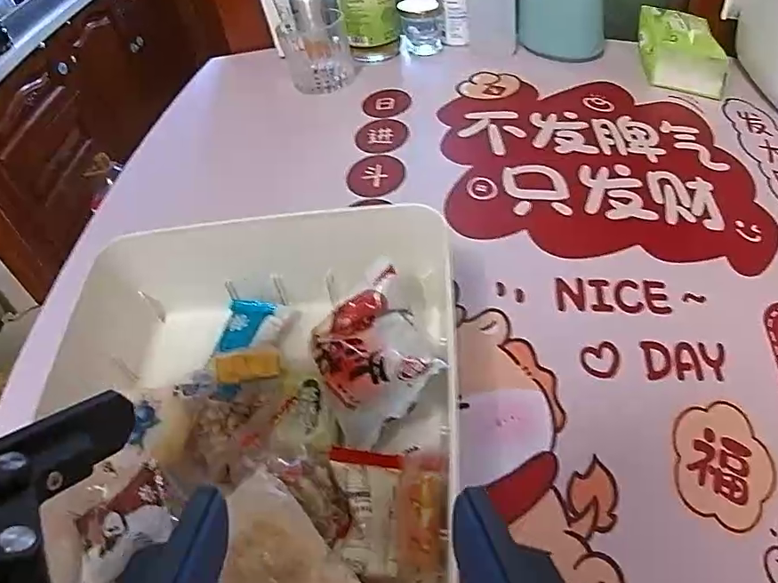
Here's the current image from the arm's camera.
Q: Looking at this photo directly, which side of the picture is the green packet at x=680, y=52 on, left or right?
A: Right.
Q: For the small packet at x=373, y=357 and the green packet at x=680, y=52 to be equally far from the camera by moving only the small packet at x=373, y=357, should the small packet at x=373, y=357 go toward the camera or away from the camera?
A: Away from the camera.
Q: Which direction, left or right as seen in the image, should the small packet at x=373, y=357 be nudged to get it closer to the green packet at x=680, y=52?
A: Right.
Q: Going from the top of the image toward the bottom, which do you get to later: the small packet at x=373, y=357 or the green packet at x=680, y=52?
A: The small packet.
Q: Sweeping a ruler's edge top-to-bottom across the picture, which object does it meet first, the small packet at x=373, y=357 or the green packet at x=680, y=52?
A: The green packet.
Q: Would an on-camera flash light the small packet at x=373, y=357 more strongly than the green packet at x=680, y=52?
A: Yes.
